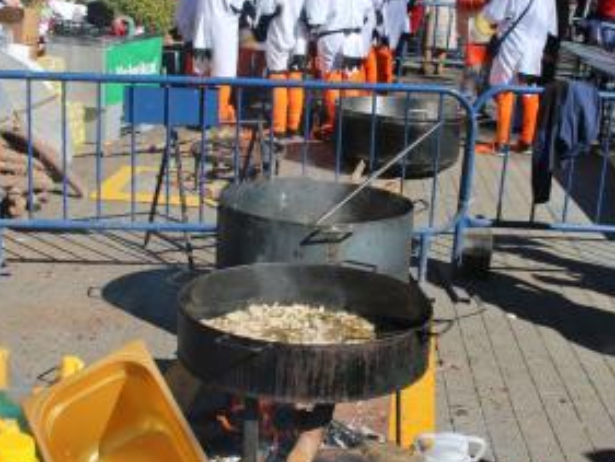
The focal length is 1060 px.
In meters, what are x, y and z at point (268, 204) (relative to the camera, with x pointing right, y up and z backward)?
(-0.21, 0.14, -5.76)

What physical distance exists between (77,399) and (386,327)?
6.51ft

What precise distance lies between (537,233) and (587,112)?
1.18 meters

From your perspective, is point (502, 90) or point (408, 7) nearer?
point (502, 90)

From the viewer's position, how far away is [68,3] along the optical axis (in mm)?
16792

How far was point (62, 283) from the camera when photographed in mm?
6992

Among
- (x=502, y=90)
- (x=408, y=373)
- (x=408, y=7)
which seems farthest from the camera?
(x=408, y=7)

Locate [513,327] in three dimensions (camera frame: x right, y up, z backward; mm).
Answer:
(1297, -607, -6656)

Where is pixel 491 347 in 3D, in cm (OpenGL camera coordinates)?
(110, -69, -631)

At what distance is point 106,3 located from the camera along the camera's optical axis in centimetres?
1741

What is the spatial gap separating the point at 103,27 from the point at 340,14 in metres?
5.20

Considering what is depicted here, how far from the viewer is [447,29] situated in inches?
739

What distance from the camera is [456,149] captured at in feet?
30.4

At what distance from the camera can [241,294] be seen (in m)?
4.38

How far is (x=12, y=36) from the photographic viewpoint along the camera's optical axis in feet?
41.2

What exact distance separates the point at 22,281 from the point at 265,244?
8.05 ft

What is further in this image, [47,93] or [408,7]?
[408,7]

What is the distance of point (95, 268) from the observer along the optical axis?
734 centimetres

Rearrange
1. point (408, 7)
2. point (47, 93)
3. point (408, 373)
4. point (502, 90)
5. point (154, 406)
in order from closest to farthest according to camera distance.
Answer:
point (154, 406), point (408, 373), point (502, 90), point (47, 93), point (408, 7)

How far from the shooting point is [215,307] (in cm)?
429

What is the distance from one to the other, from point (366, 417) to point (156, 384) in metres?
2.66

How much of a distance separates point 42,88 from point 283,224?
5.76 metres
